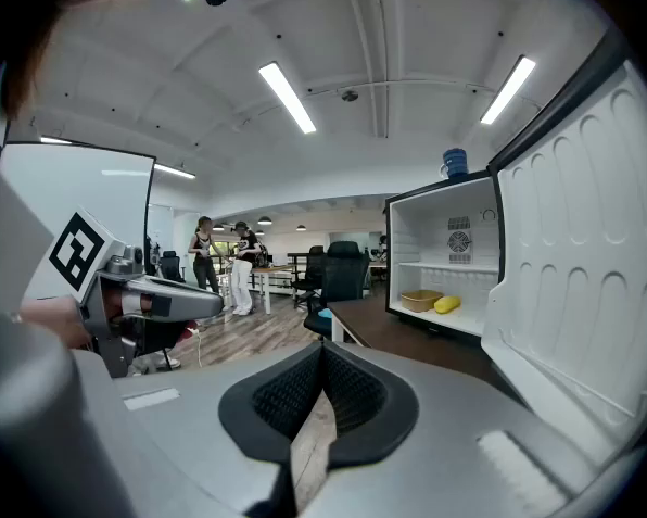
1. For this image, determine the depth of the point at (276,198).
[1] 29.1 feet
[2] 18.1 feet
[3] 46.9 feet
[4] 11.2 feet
[4]
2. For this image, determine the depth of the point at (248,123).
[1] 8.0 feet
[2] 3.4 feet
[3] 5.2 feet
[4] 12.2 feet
[1]
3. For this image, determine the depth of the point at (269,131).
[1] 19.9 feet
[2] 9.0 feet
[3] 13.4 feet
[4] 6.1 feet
[2]
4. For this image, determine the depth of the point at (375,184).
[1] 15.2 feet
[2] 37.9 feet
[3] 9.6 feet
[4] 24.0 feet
[3]
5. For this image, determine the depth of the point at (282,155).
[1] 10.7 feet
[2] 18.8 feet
[1]
